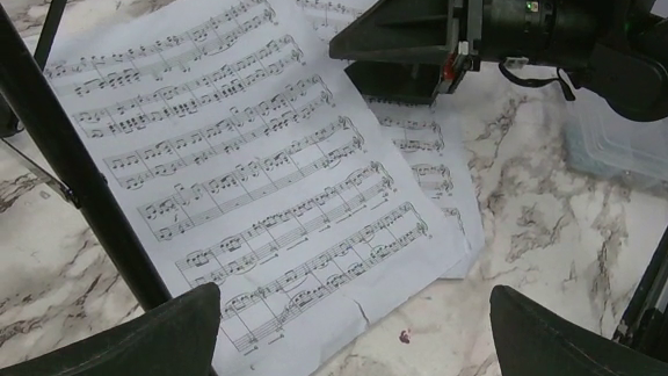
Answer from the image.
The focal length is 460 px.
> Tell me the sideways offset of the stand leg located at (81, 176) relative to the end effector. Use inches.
left: 3.8 in
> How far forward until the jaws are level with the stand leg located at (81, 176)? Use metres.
0.038 m
